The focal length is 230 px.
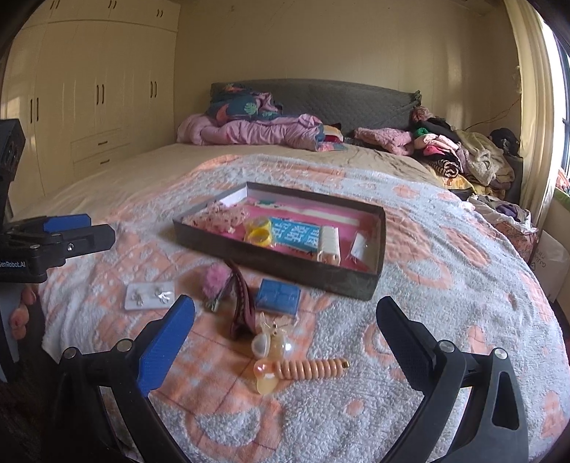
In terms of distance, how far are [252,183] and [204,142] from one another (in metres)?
1.26

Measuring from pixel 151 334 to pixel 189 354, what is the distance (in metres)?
0.13

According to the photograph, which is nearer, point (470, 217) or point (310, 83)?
point (470, 217)

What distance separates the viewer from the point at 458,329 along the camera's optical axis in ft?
0.61

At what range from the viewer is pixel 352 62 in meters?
1.72

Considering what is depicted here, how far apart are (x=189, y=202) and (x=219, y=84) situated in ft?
7.35

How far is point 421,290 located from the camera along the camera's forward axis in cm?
24.4

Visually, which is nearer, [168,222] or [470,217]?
[168,222]

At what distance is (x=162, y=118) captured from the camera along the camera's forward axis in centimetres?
233.9

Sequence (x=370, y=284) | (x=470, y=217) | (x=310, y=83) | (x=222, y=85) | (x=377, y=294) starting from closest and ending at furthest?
(x=370, y=284) < (x=377, y=294) < (x=470, y=217) < (x=310, y=83) < (x=222, y=85)

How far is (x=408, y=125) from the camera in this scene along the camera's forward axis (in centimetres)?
166.0

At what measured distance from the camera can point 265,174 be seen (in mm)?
695

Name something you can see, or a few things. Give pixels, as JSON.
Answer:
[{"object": "peach spiral plastic hair tie", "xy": [312, 368]}]

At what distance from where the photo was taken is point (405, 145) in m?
1.49

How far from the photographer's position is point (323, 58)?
1783mm

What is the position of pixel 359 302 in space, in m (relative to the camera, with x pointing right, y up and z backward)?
(0.085, -0.080, -0.238)

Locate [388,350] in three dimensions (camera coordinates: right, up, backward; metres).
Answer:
(0.101, -0.115, -0.179)

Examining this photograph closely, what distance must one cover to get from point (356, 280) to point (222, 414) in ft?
0.61
